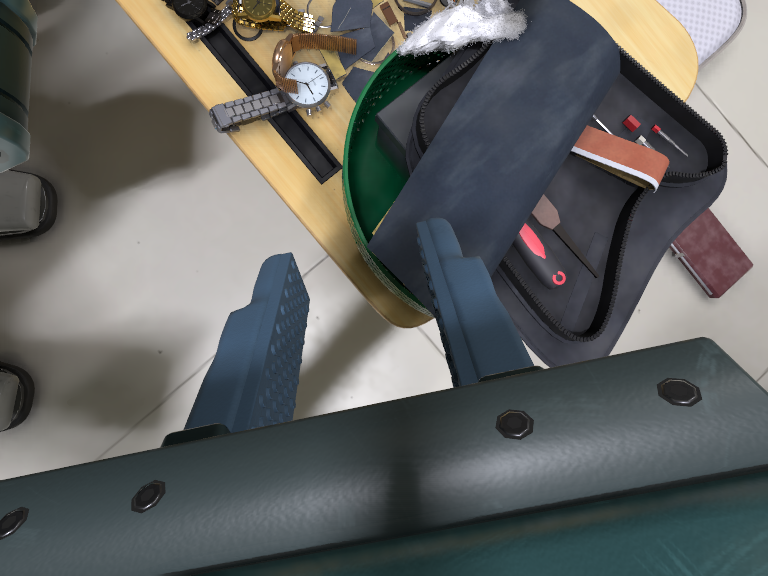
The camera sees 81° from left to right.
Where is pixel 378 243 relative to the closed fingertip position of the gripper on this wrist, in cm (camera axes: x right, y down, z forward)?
(0.4, -2.1, 14.7)

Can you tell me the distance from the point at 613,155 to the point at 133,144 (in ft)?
2.047

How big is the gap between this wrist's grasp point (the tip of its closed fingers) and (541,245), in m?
0.199

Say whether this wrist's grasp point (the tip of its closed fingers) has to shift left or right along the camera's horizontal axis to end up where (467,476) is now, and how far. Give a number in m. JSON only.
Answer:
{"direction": "right", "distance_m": 0.018}

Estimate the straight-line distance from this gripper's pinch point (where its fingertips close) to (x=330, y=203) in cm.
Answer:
25.3

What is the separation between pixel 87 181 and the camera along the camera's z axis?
2.094ft

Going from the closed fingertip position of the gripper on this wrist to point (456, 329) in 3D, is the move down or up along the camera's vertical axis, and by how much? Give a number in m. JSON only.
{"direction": "down", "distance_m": 0.017}

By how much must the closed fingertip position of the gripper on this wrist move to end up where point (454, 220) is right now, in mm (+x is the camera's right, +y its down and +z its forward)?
(54, -35, 141)

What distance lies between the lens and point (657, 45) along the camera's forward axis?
1.408 feet

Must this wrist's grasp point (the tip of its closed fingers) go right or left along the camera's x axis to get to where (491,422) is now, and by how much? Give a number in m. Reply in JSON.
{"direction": "right", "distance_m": 0.022}

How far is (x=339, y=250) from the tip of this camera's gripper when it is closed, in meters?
0.243

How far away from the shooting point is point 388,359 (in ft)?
2.188

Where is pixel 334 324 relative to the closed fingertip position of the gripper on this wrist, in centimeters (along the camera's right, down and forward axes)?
(-6.4, 6.2, 51.0)

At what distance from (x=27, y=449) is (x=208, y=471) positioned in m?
0.744

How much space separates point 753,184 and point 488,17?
677 mm

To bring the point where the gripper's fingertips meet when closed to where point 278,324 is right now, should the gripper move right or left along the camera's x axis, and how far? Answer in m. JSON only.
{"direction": "left", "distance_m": 0.019}

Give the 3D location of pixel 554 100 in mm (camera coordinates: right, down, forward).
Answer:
(112, -123, 298)

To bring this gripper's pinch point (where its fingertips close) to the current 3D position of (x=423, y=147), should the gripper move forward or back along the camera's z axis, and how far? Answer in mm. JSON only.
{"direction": "forward", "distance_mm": 163}

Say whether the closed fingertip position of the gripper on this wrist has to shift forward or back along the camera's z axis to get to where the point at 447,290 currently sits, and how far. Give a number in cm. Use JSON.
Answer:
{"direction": "back", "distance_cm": 4.3}

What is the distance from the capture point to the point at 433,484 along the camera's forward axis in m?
0.054
